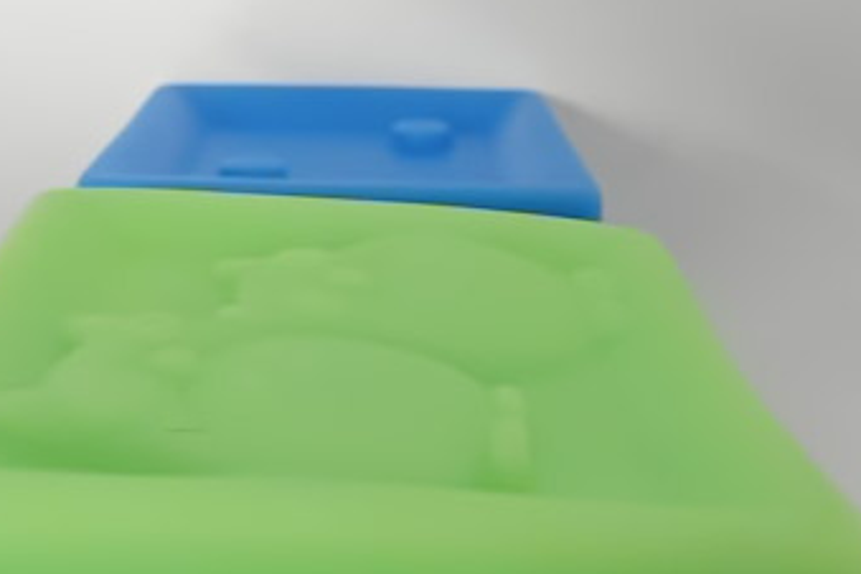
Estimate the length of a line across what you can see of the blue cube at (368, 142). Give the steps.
Actual size: about 5.3 cm
Edge pixels: (126, 127), (578, 155)
Size in the image = sqrt((578 - 126)^2 + (155 - 127)^2) = 453 px
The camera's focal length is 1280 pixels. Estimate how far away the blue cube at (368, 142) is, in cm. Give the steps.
Distance from the camera = focal length * actual size / size in the image = 1280 * 5.3 / 453 = 15.0 cm
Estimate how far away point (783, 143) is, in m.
0.177
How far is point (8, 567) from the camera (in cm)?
6.7
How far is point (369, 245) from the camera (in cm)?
9.8
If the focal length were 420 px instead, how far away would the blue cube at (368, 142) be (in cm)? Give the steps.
Distance from the camera = focal length * actual size / size in the image = 420 * 5.3 / 453 = 4.9 cm
